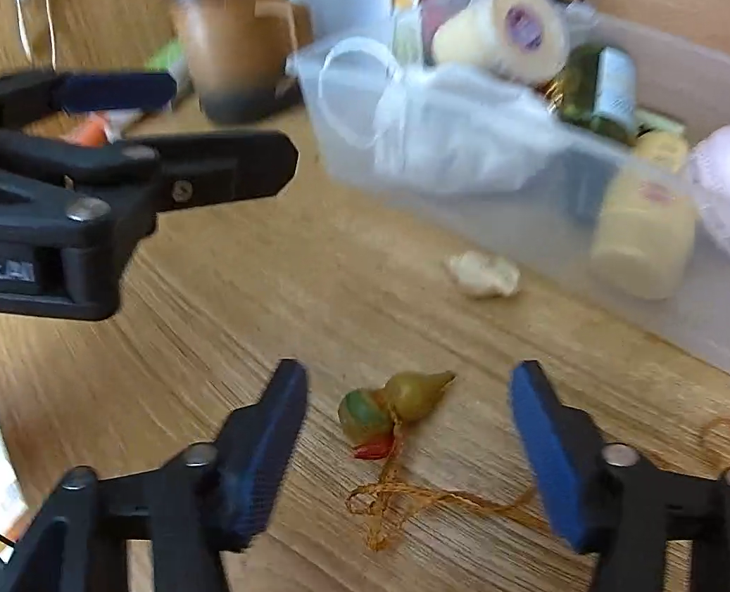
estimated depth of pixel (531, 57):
200 millimetres
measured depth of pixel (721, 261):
100 millimetres
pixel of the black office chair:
No black office chair visible
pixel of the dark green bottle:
(607, 92)
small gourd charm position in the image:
(395, 404)
